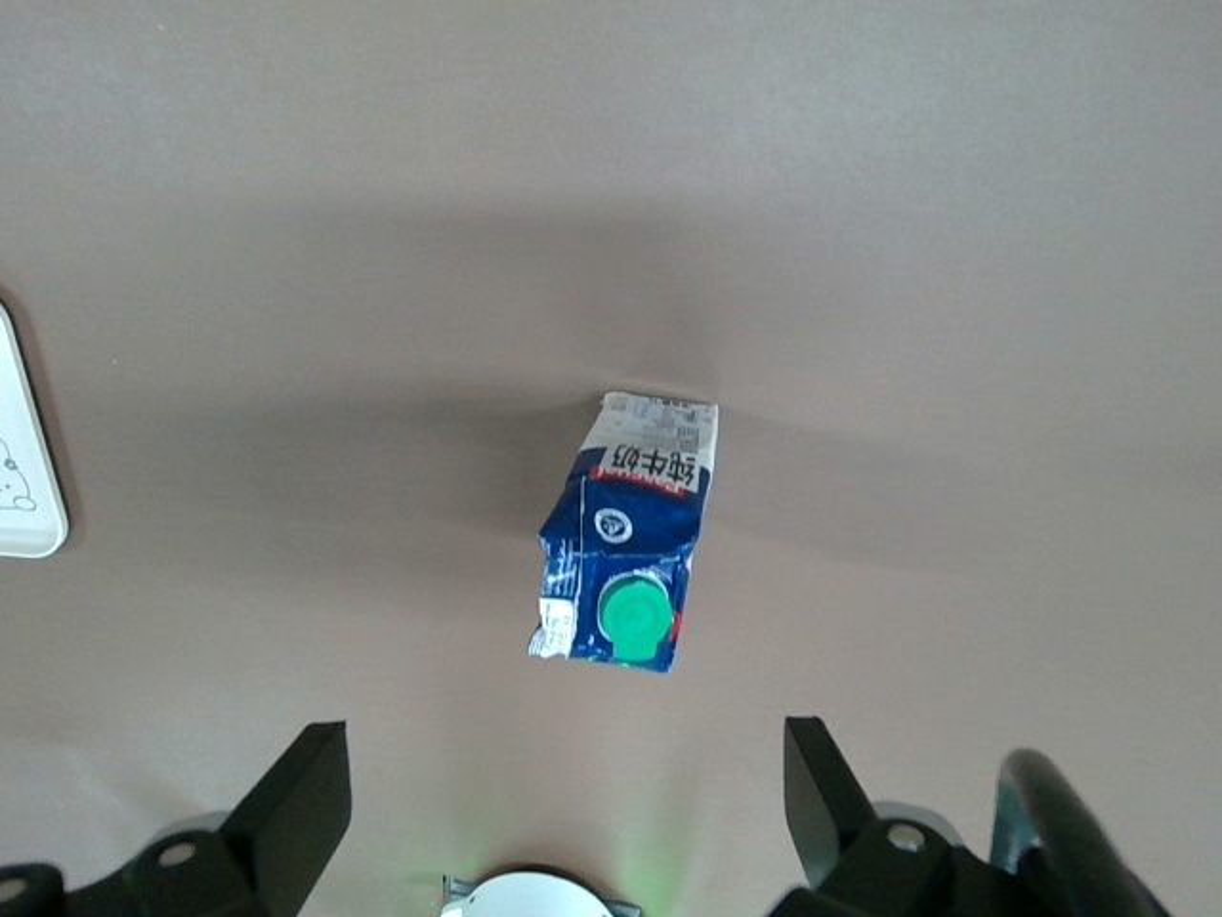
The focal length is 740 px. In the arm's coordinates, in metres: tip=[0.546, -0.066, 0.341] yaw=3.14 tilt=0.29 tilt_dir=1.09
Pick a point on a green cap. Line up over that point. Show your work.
Green cap: at (634, 602)
Going straight down, the gripper lands at: (663, 362)
Error right in the image ≈ 0.001 m
Error up in the image ≈ -0.055 m
Image right, in the arm's axes = (cos(yaw), sin(yaw)) = (cos(3.14), sin(3.14)) = (-1.000, 0.002)
Image up, in the arm's axes = (-sin(yaw), cos(yaw)) = (-0.002, -1.000)
Move = error right × image right + error up × image up = 0.001 × (-1.000, 0.002) + (-0.055) × (-0.002, -1.000) = (-0.001, 0.055) m
New position = tip + move = (0.546, -0.066) + (-0.001, 0.055) = (0.545, -0.011) m
Distance to move = √((-0.001)² + 0.055²) = 0.055 m
Lined up already (within 0.02 m)? 0.055 ≥ 0.02, so no
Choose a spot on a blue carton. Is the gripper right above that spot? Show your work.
Blue carton: at (621, 530)
Going straight down, the gripper lands at: (663, 362)
Error right in the image ≈ -0.007 m
Error up in the image ≈ -0.031 m
Image right, in the arm's axes = (cos(yaw), sin(yaw)) = (cos(3.14), sin(3.14)) = (-1.000, 0.002)
Image up, in the arm's axes = (-sin(yaw), cos(yaw)) = (-0.002, -1.000)
Move = error right × image right + error up × image up = -0.007 × (-1.000, 0.002) + (-0.031) × (-0.002, -1.000) = (0.007, 0.031) m
New position = tip + move = (0.546, -0.066) + (0.007, 0.031) = (0.553, -0.035) m
Distance to move = √(0.007² + 0.031²) = 0.032 m
Lined up (within 0.02 m)? 0.032 ≥ 0.02, so no
